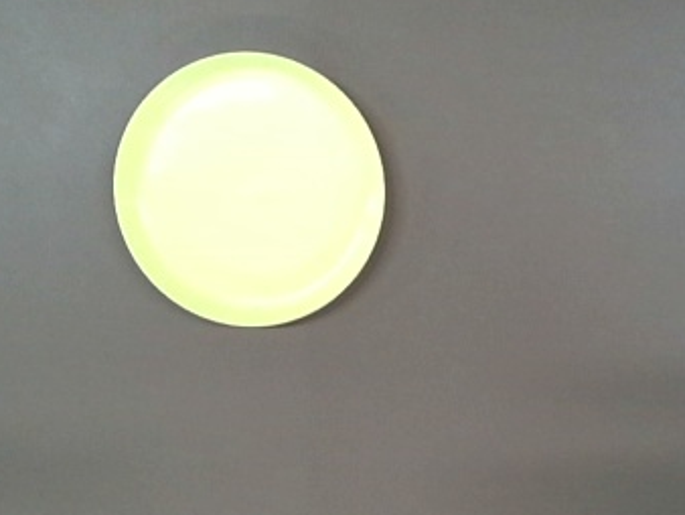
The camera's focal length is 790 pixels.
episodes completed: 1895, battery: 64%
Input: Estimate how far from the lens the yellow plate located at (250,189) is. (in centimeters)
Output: 55.7 cm
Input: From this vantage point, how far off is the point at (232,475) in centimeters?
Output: 57.1 cm
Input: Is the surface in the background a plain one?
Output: Yes, it's plain.
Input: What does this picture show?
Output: A round, pale yellow-green plate sits on a plain grey surface.
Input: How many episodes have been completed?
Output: 1895 episodes
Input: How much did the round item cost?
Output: I can't tell its price from the photo.
